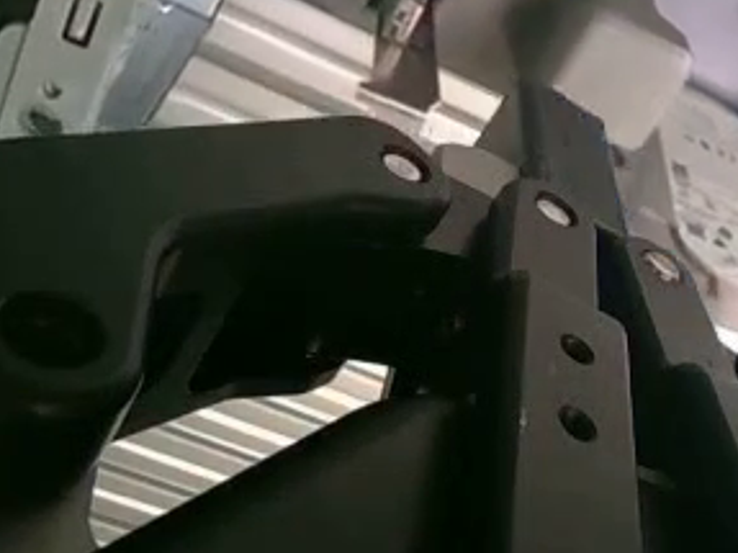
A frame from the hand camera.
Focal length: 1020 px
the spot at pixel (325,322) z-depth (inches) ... 4.3
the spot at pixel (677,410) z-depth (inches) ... 3.8
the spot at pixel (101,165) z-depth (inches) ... 3.6
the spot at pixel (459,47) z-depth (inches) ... 14.6
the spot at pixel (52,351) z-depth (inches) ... 3.0
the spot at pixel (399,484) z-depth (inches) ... 3.1
